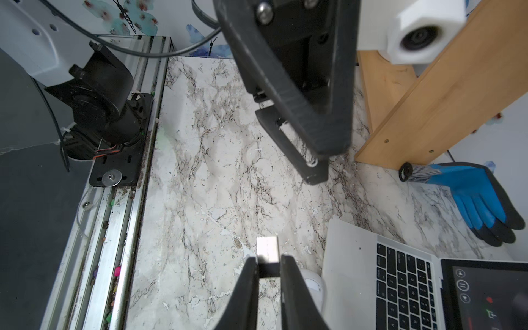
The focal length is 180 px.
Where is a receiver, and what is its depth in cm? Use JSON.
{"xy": [266, 249], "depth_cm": 10.1}
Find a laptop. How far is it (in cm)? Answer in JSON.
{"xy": [350, 256], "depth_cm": 32.1}
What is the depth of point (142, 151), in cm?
34.9
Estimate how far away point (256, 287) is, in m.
0.08
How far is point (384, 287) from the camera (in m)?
0.31
